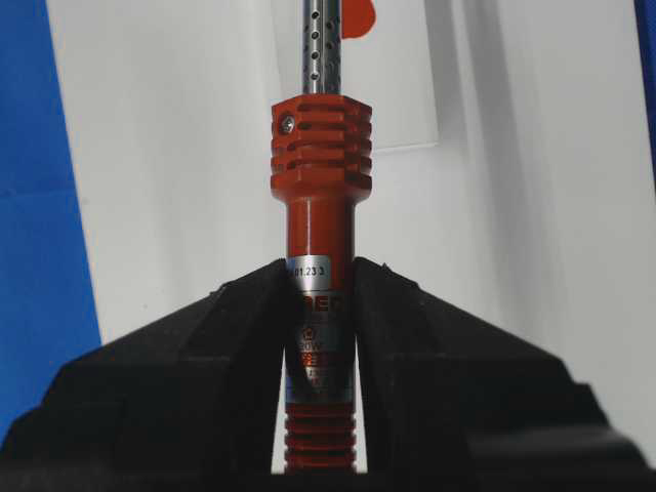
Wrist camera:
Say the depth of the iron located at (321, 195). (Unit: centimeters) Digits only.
15.4
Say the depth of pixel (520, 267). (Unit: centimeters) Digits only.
26.1
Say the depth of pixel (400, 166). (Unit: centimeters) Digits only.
25.9
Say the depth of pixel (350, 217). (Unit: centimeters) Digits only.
15.6
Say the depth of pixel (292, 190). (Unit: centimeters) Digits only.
15.4
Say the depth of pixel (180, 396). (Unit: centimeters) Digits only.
7.8
